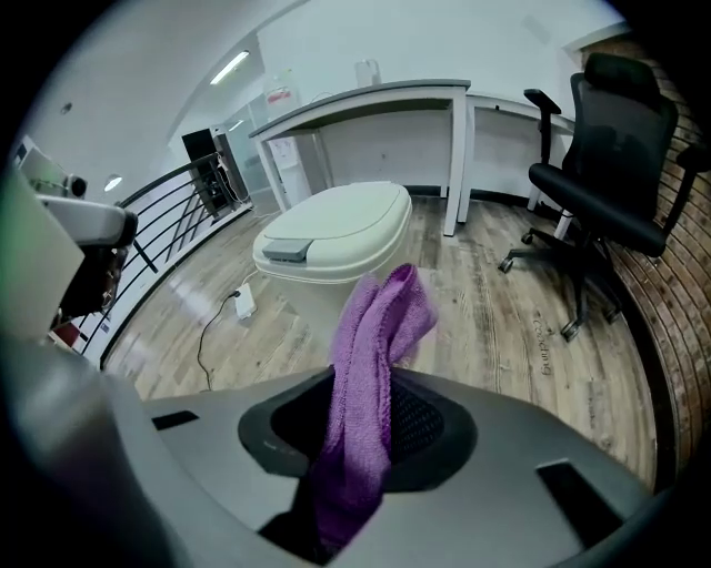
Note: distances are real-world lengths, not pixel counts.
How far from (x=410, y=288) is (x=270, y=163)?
127.2 cm

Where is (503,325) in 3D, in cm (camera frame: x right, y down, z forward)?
(48.3, 13.2, 45.0)

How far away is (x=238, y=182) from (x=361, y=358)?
3.147 meters

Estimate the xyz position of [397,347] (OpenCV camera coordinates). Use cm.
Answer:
(2.5, 4.0, 10.3)

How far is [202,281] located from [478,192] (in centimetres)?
234.3

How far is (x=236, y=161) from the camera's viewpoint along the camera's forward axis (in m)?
1.864

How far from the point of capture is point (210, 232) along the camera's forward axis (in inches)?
69.56

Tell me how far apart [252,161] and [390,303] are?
3312mm

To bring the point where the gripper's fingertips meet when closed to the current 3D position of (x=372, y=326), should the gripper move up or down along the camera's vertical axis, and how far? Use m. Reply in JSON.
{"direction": "up", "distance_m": 0.028}

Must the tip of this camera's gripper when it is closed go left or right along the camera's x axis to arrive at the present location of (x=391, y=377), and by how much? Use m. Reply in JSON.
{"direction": "right", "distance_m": 0.026}

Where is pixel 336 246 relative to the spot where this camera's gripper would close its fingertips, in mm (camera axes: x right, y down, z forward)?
(-15, -92, 57)

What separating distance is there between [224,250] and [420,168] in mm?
1900

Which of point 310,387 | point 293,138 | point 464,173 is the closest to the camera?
point 310,387

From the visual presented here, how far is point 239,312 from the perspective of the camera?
0.655 metres

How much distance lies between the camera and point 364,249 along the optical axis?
16.4 cm

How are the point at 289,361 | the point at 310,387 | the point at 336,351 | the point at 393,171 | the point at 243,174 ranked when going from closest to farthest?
the point at 310,387
the point at 336,351
the point at 289,361
the point at 393,171
the point at 243,174

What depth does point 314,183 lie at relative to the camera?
4.736 ft

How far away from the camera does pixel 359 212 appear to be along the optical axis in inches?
8.02

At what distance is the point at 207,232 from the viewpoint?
178.4 centimetres

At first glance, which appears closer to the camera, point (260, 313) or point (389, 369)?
point (389, 369)

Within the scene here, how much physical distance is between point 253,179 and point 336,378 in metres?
3.260

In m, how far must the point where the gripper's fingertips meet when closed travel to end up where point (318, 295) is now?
0.115

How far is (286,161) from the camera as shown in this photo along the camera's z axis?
1.239 m

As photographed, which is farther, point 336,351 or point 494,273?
point 494,273

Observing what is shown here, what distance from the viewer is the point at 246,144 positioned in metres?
1.914

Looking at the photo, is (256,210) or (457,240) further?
(256,210)

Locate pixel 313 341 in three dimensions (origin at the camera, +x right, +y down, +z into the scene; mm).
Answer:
(-150, 186, 541)
